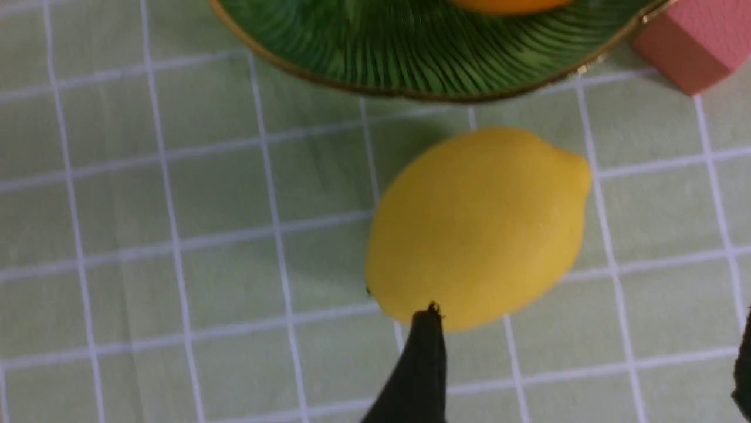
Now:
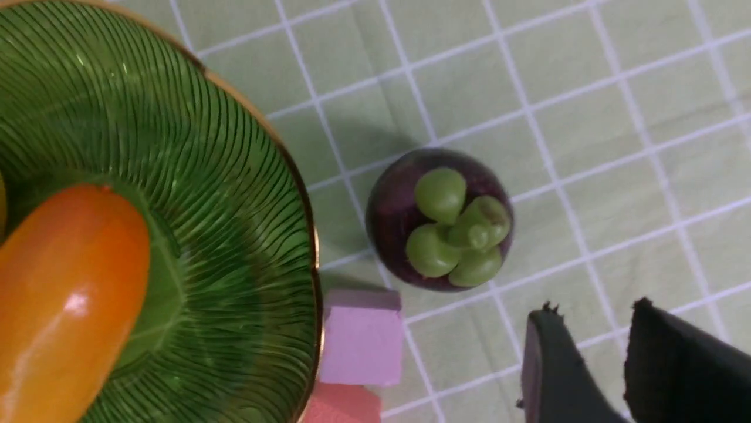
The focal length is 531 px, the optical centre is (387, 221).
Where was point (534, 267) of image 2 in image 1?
out of view
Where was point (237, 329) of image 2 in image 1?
out of view
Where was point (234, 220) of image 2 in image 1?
out of view
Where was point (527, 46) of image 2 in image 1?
out of view
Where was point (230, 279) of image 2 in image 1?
out of view
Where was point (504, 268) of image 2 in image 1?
out of view
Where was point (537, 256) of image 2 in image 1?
out of view
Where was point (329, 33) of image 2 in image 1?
out of view
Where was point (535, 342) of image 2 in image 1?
on the gripper
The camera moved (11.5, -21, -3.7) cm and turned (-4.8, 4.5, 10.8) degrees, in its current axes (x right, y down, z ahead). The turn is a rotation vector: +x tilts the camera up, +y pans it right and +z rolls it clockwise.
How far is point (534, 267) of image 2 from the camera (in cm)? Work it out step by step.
In image 1: out of view, so can't triangulate
Estimated depth ≈ 26.2 cm
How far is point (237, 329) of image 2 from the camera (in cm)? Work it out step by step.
In image 1: out of view, so can't triangulate
Estimated depth ≈ 26.6 cm
